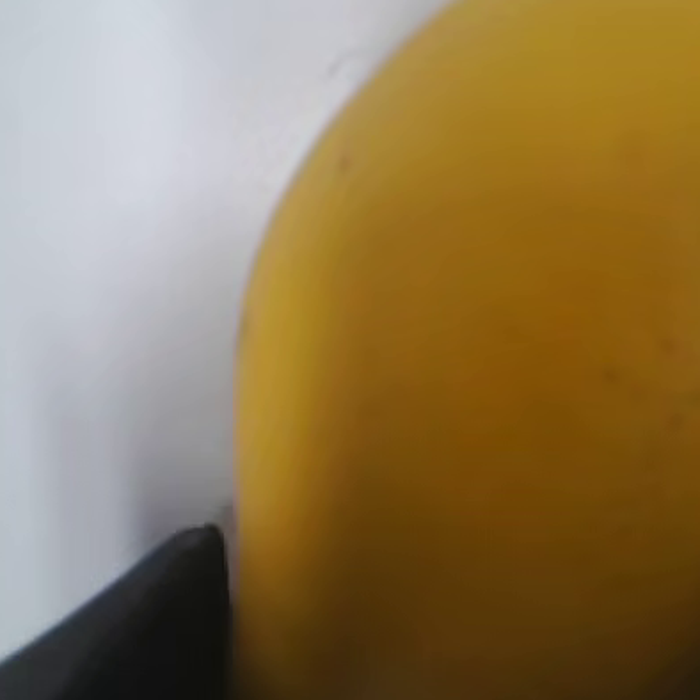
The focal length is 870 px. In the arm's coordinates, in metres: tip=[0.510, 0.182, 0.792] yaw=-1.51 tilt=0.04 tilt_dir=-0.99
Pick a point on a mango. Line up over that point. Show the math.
Mango: at (556, 315)
Going straight down, the gripper lands at: (480, 617)
Error right in the image ≈ 0.007 m
Error up in the image ≈ 0.048 m
Image right, in the arm's axes = (cos(yaw), sin(yaw)) = (cos(-1.51), sin(-1.51)) = (0.061, -0.998)
Image up, in the arm's axes = (-sin(yaw), cos(yaw)) = (0.998, 0.061)
Move = error right × image right + error up × image up = 0.007 × (0.061, -0.998) + 0.048 × (0.998, 0.061) = (0.048, -0.004) m
New position = tip + move = (0.510, 0.182) + (0.048, -0.004) = (0.558, 0.178) m
Length of the move = √(0.048² + (-0.004)²) = 0.048 m
Lined up before the move (within 0.02 m)? 0.048 ≥ 0.02, so no
